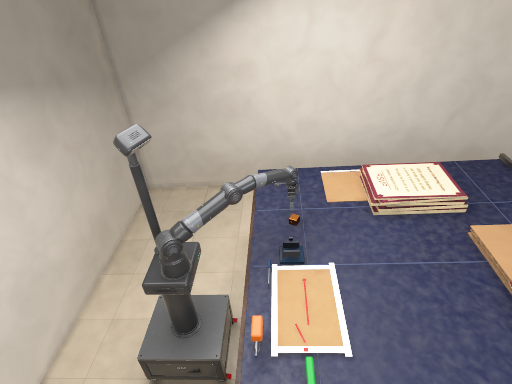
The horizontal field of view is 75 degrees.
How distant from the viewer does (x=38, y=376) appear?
2187mm

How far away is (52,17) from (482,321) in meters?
3.303

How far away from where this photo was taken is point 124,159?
3.491 m

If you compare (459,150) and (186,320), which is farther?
(459,150)

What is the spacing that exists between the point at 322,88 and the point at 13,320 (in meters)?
3.097

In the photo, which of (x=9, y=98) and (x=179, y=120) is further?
(x=179, y=120)

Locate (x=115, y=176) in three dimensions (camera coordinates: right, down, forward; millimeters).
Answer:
(-1395, -154, 3291)

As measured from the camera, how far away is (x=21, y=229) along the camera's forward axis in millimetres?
2094

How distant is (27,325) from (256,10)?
2.995 metres

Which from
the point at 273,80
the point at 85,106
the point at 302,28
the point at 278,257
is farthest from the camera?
the point at 273,80

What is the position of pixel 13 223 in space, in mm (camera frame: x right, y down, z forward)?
(-1488, 193, 2034)

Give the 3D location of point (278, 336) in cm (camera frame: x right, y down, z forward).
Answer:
(10.3, 66.2, 151.9)

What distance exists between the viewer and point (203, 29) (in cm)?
307.1

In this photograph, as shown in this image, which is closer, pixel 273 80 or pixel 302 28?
pixel 302 28

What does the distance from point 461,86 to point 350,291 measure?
266.9 centimetres

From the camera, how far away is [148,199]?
5.748 ft

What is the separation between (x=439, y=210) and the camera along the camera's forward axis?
213.4 cm

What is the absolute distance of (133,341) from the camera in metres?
2.396

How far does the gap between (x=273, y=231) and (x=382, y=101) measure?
2.071 m

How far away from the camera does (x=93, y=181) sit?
290.7 cm

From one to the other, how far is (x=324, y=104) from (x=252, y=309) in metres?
2.415

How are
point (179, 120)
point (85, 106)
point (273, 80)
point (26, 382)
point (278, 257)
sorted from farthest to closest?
point (179, 120) → point (273, 80) → point (85, 106) → point (26, 382) → point (278, 257)

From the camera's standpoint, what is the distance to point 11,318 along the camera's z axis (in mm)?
1992
